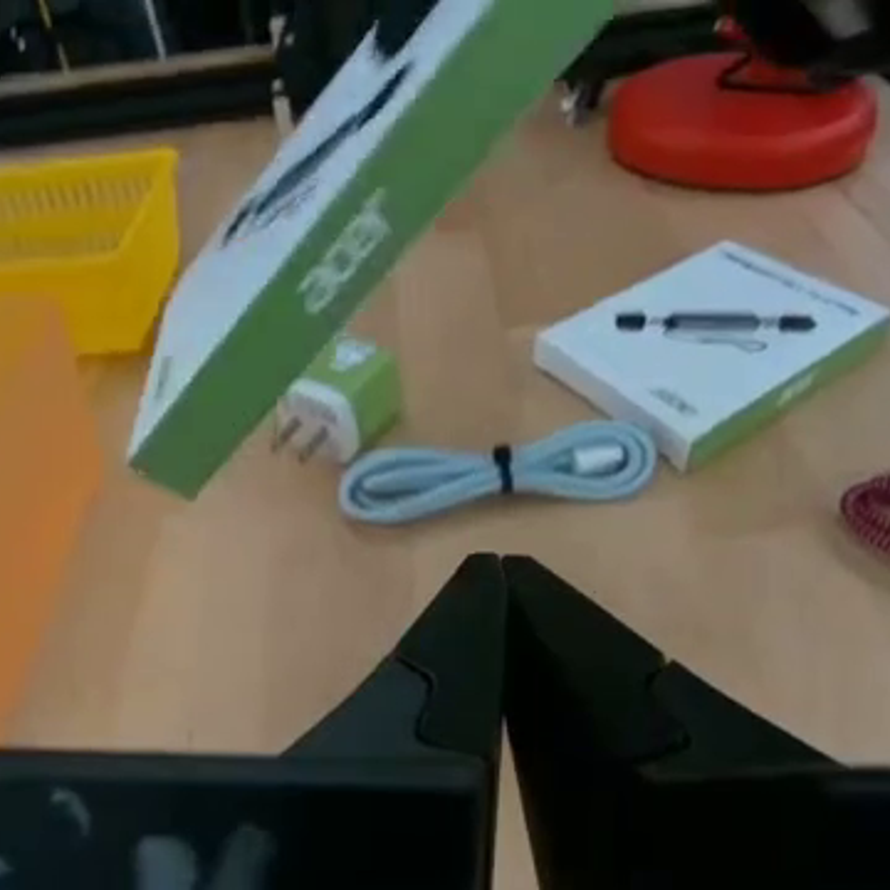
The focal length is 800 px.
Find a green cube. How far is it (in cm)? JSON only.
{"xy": [344, 394], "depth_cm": 29.3}
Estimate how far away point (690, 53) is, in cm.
54.2
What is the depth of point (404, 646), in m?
0.08
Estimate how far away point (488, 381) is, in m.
0.33
